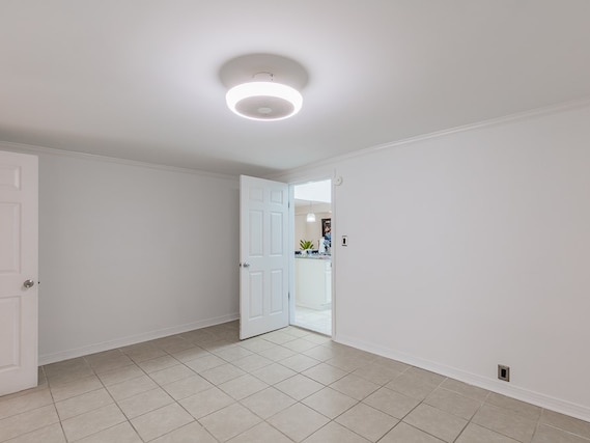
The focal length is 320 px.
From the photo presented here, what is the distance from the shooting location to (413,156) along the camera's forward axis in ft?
10.6

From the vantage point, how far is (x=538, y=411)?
2.34 m

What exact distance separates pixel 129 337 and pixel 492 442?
3.82 m

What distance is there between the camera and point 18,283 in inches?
111

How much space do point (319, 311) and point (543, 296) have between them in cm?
359

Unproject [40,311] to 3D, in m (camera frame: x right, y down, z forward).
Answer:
(-2.66, 0.94, 3.39)

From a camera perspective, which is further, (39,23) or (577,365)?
(577,365)

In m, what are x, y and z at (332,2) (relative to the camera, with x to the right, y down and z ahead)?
(0.16, -0.92, 1.35)

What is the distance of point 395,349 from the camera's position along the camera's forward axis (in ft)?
10.9

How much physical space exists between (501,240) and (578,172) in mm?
699

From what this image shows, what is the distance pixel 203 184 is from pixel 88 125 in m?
2.05

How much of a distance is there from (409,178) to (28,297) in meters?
3.71

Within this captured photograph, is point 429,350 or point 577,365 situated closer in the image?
point 577,365

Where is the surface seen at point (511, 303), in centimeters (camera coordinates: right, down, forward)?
(175, 66, 257)

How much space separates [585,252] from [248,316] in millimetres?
3404

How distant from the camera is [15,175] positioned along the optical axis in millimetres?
2834

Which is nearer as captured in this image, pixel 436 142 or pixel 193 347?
pixel 436 142

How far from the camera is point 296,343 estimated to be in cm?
388

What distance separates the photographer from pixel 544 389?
7.84 feet

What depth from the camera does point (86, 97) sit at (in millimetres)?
2228

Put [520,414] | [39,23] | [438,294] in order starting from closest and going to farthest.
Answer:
[39,23], [520,414], [438,294]

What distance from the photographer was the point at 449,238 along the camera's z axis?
295 cm

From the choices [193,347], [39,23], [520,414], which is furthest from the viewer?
[193,347]
